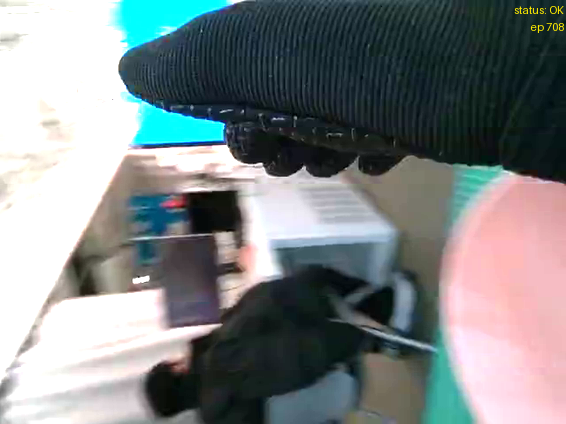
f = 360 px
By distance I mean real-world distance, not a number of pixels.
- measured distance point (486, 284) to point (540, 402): 7.4cm
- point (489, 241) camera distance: 21.3cm
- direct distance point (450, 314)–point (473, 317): 1.4cm
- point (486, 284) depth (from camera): 22.8cm
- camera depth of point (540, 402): 21.6cm
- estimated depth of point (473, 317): 23.5cm
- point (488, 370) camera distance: 23.1cm
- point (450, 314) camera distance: 23.8cm
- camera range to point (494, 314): 23.2cm
